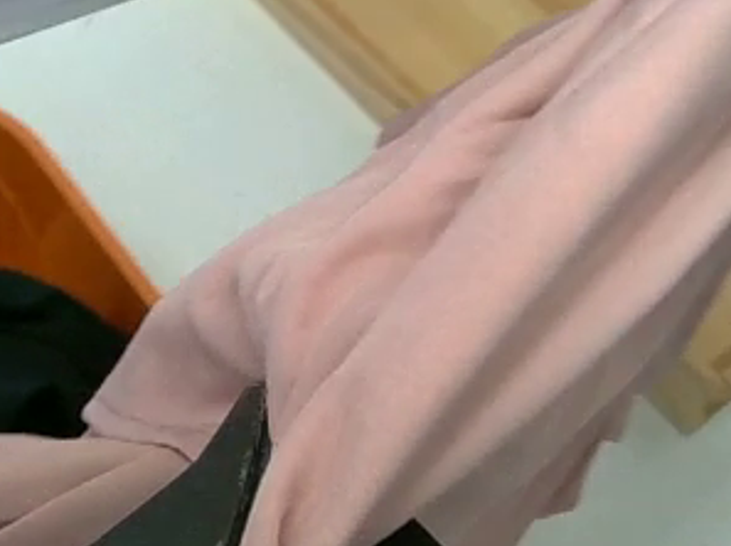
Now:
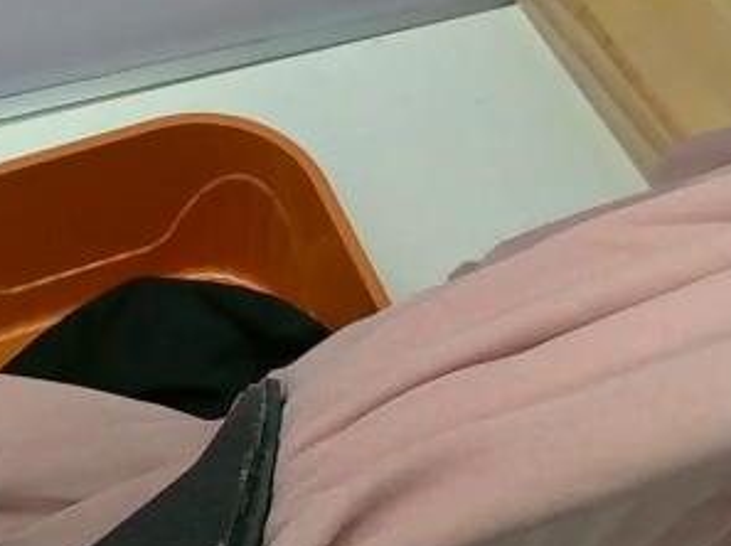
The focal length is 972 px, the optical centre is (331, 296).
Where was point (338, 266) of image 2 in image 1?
[71, 231]
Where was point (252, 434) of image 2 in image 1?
on the gripper
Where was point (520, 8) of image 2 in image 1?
out of view
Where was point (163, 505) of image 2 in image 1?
on the gripper
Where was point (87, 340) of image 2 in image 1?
out of view
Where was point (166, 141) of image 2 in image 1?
out of view
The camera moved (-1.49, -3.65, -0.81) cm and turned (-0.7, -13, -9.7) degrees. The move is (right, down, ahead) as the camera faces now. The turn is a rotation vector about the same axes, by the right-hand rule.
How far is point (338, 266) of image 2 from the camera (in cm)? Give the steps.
In image 1: (71, 231)
Lens distortion: small
Corrected for the turn = (71, 231) rotated by (0.7, 13, 9.7) degrees = (311, 198)
Shift in y = 198 - 266 = -68 px
Pixels from centre = 198 - 296 = -98 px
Depth = (focal length * move down - pixels from centre * move ahead) / shift = (972 * (-3.65) - (-98) * (-0.81)) / (-68) = (-3547.8 - 79.38) / (-68) = -3627.18 / (-68) = 53.3 cm
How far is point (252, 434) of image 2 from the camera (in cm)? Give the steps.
In image 1: it moves with the camera, so can't triangulate
Depth ~ 11.8 cm
